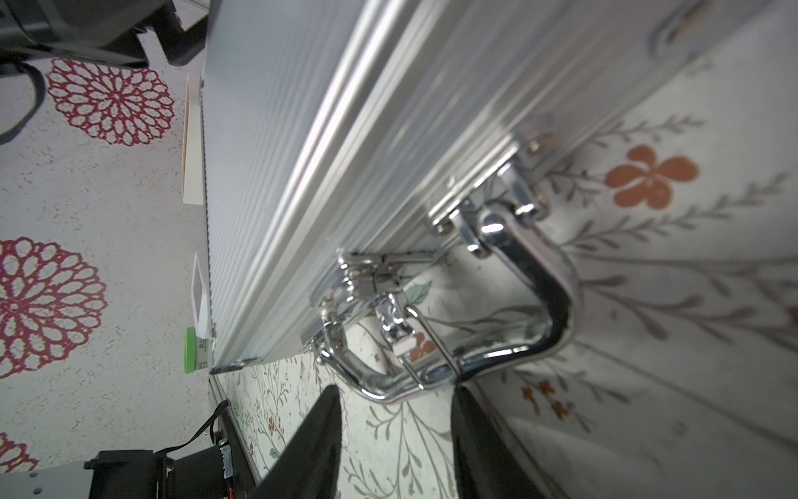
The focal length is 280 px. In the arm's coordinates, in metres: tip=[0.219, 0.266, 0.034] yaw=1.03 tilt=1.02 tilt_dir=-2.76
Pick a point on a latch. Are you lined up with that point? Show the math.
Latch: pixel (388, 319)
Spot straight below the gripper: (424, 394)
Gap right in the picture ≈ -0.001 m
Gap up in the picture ≈ 0.026 m
Picture right, in the arm's axes = (cos(yaw), sin(yaw)) = (cos(1.03), sin(1.03)) = (0.515, 0.857)
Picture up, in the arm's axes = (-sin(yaw), cos(yaw)) = (-0.857, 0.515)
Move = gap right × picture right + gap up × picture up = -0.001 × (0.515, 0.857) + 0.026 × (-0.857, 0.515) = (-0.023, 0.013) m
Goal = tip + move = (0.219, 0.266) + (-0.023, 0.013) = (0.196, 0.279) m
Distance to move = √((-0.023)² + 0.013²) = 0.026 m
Lined up (within 0.02 m)? 0.026 ≥ 0.02, so no
